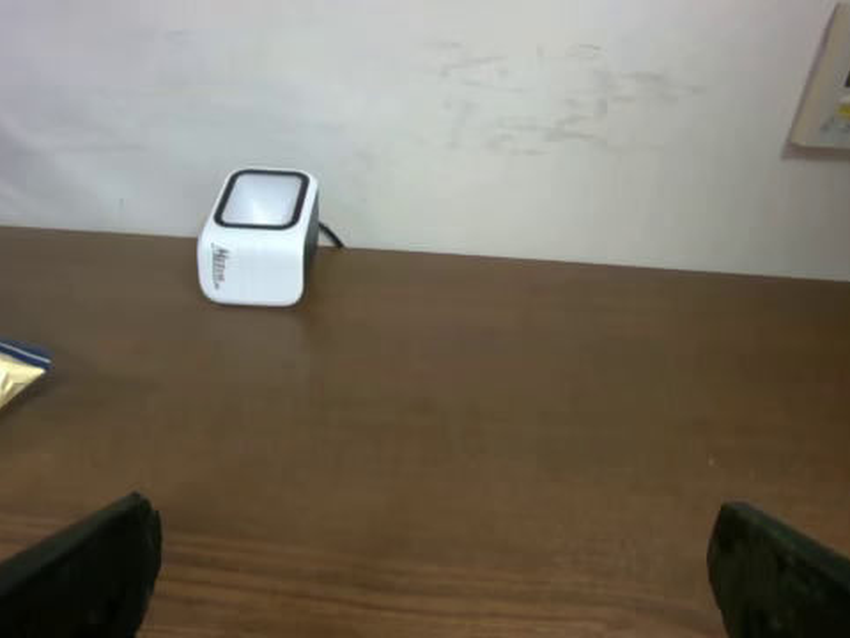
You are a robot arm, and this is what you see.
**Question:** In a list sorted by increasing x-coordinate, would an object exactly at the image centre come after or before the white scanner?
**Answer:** After.

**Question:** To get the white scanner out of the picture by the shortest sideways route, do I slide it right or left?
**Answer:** Left.

